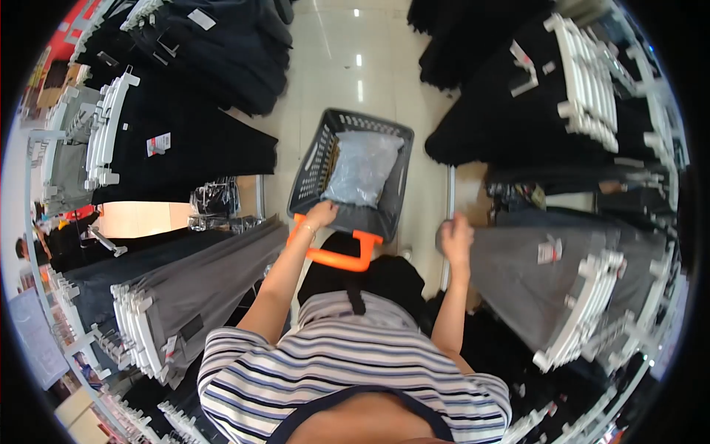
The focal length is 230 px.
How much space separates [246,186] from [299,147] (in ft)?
1.45

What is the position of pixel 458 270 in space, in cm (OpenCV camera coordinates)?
(23.2, 10.2, 43.9)

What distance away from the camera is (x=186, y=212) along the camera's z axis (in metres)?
1.41

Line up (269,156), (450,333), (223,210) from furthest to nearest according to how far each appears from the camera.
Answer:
(223,210) → (269,156) → (450,333)

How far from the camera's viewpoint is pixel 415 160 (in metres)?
1.40

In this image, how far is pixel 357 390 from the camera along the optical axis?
17.9 cm

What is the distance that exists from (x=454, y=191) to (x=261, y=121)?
53.36 inches

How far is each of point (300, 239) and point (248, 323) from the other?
0.781 feet

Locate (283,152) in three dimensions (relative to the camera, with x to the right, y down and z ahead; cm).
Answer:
(-42.5, -45.4, 138.5)

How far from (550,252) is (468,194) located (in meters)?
0.97

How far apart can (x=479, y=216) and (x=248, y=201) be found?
5.003ft

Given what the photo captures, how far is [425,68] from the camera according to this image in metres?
1.08

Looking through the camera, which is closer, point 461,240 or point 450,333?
point 450,333

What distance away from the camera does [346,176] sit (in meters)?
1.17

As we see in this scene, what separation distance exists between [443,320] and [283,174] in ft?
4.30

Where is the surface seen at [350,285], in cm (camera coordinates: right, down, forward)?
(0.2, 15.5, 54.2)

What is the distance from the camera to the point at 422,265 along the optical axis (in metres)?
1.35

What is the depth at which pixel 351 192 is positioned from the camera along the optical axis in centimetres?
117.3

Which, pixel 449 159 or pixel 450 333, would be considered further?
pixel 449 159

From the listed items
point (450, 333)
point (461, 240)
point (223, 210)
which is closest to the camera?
point (450, 333)

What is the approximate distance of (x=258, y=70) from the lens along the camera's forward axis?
2.999 ft

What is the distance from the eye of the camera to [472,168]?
4.026ft
